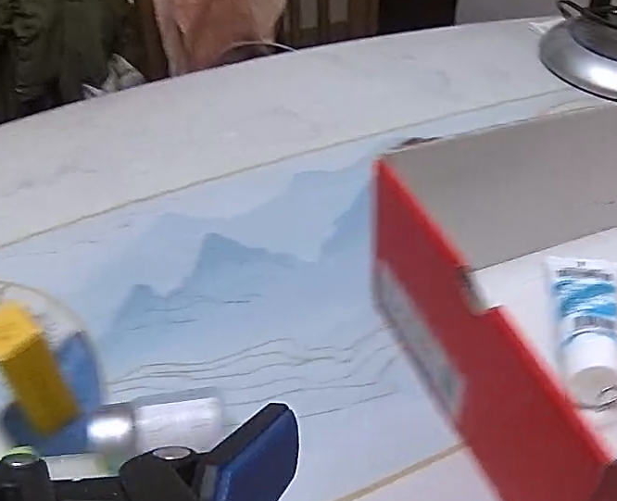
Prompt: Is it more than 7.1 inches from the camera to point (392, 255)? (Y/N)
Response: Y

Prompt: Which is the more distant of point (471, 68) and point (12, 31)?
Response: Point (12, 31)

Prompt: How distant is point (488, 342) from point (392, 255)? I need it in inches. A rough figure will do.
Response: Roughly 4 inches

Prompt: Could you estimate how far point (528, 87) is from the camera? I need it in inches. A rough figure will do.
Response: Roughly 26 inches

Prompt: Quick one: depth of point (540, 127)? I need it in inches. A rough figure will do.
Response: Roughly 16 inches

